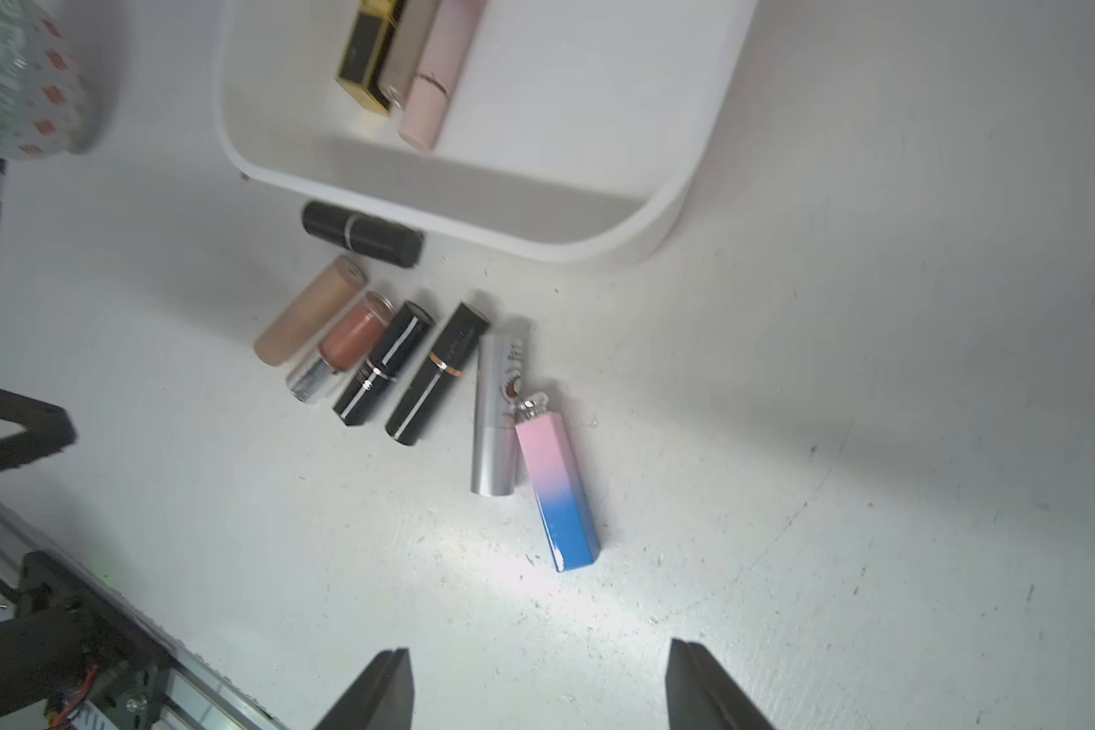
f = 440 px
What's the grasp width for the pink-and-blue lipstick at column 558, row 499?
24 mm
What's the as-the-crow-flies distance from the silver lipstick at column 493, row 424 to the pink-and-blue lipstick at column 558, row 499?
46 mm
